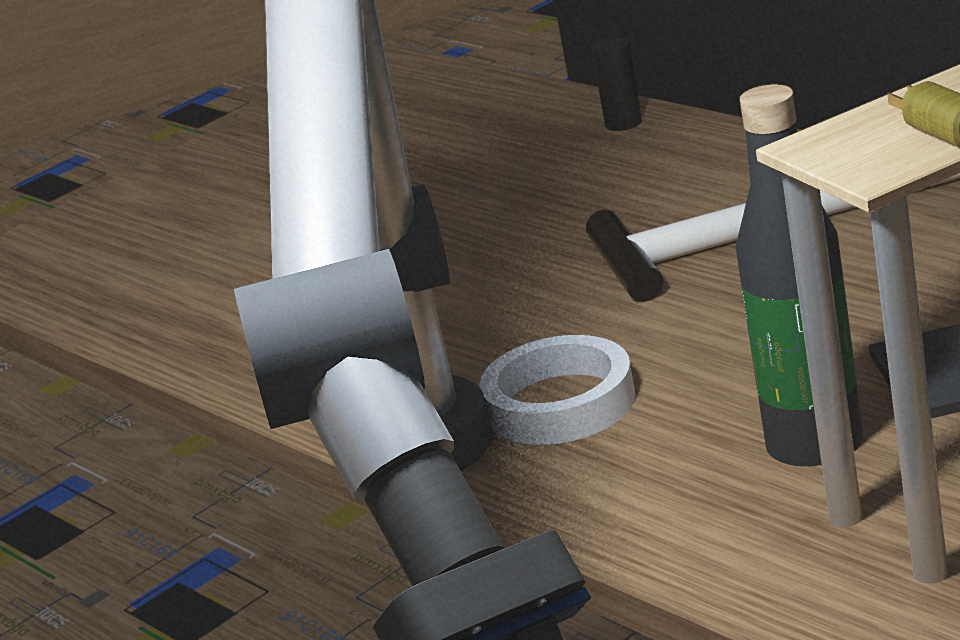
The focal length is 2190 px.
How far is pixel (896, 387) located from pixel (853, 126)? Measure in metres. Answer in JSON.
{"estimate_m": 0.14}
From this vantage point, how far off is the bottle @ (780, 293)? Measure in metres. Answer in JSON.
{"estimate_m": 1.27}
what depth is pixel (853, 126) at
Measure in metres. Answer in JSON.
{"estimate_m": 1.16}
Compute the depth of pixel (32, 386) in camera coordinates. Measure in metres. Answer in JSON.
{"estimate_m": 3.45}
How far into the scene is pixel (578, 619), counting from the camera? Measure in metres. Answer in JSON.
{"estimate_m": 2.63}
Pixel (896, 387) is how far from the camera? Measure in metres. Answer in JSON.
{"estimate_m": 1.14}
Give the depth of pixel (65, 414) relative to the camera. Measure in metres. Answer in JSON.
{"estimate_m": 3.35}
